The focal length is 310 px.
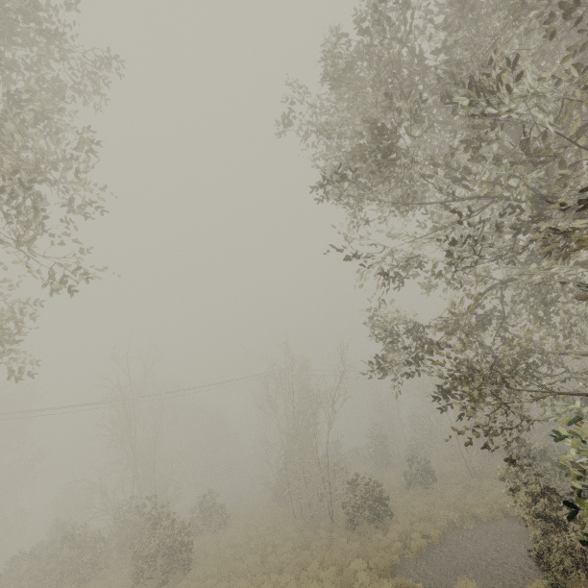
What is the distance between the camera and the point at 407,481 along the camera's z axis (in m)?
20.9

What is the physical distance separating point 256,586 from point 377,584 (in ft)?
16.3

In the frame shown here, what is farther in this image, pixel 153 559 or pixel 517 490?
pixel 153 559

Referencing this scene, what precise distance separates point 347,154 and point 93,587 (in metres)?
23.2

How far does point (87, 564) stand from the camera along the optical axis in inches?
674

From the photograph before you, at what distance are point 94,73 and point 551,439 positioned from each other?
3069cm

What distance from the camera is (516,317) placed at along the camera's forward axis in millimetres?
9495

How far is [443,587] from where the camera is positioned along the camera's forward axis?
9.65 m

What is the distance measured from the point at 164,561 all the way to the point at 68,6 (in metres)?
21.1

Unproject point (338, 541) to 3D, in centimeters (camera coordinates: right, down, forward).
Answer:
(206, 1131, 1392)

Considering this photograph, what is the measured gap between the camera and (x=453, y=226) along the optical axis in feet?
19.5

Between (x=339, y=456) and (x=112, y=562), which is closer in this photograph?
(x=112, y=562)

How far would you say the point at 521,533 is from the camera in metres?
11.9

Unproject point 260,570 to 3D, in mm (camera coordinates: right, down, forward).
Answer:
(-1516, 12767, 14119)

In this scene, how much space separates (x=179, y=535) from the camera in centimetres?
1510

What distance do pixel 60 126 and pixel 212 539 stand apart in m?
22.8

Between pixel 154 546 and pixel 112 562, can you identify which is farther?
pixel 112 562

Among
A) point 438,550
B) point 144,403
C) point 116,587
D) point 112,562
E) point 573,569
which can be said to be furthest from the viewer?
point 144,403

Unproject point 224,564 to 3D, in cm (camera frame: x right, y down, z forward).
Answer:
(-332, 1295, 1466)

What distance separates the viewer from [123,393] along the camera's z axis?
81.5ft

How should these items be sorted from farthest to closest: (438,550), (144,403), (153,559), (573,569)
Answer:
(144,403), (153,559), (438,550), (573,569)

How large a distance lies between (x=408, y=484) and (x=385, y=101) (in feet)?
74.6
